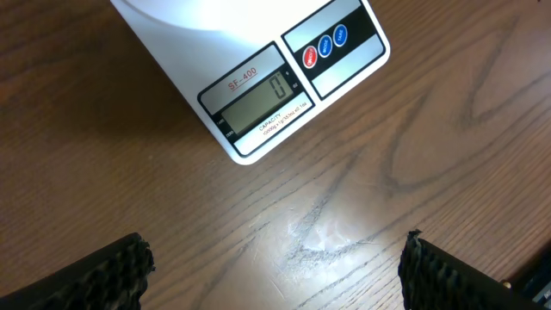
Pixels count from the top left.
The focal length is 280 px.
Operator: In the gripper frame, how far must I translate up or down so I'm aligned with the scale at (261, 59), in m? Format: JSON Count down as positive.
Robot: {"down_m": -0.046}
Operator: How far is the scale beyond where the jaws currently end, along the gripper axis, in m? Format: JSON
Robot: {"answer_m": 0.134}
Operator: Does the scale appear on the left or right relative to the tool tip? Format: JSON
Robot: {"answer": "left"}
